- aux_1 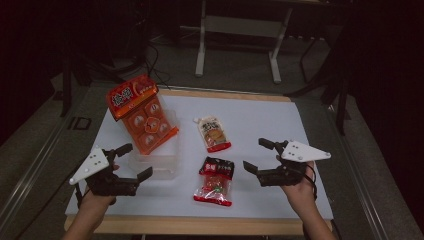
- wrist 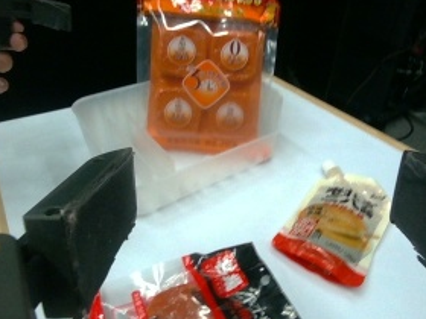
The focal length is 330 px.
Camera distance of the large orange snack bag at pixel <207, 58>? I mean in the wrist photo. 16.7 in
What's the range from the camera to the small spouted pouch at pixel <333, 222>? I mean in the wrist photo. 13.4 in
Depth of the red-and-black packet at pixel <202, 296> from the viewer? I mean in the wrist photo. 10.8 in
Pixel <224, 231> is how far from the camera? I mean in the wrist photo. 14.0 in
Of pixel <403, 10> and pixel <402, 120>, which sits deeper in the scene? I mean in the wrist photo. Pixel <402, 120>
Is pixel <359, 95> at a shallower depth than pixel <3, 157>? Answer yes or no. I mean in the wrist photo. No
